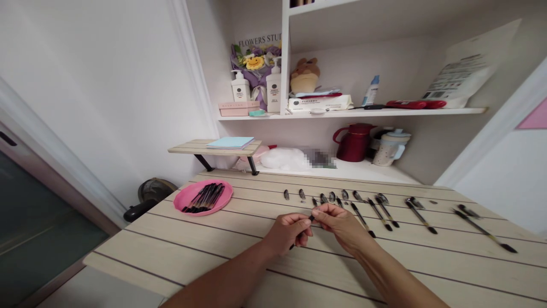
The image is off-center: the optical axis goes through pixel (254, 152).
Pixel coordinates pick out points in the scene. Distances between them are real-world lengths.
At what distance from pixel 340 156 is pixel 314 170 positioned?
0.25m

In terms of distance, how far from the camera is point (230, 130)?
993 millimetres

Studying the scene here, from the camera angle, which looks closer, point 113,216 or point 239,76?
point 239,76

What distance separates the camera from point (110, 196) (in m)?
0.89

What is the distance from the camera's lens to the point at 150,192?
0.96m

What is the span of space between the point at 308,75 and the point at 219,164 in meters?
0.71

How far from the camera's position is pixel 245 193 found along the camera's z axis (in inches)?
20.24

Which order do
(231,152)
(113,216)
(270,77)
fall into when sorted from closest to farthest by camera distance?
(231,152) → (270,77) → (113,216)

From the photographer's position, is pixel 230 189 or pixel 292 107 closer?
pixel 230 189

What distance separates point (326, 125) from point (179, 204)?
0.98m

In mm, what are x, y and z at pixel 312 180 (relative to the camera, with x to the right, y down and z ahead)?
(245, 160, 572)

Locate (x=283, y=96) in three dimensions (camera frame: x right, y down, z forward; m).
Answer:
(0.103, -0.260, 0.483)

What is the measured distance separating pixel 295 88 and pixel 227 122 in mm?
519

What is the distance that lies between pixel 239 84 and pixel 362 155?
0.84 meters

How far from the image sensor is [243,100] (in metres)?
0.71

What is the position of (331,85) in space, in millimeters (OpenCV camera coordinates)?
(400, -453, 702)

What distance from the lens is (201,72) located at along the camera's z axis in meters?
0.48

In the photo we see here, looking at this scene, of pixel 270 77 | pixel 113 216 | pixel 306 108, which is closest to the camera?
pixel 270 77

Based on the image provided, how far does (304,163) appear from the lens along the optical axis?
0.70 meters

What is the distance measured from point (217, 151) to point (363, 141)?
765mm

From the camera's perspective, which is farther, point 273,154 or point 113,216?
point 113,216

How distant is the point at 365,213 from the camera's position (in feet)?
1.28

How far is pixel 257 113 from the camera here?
54.3 cm
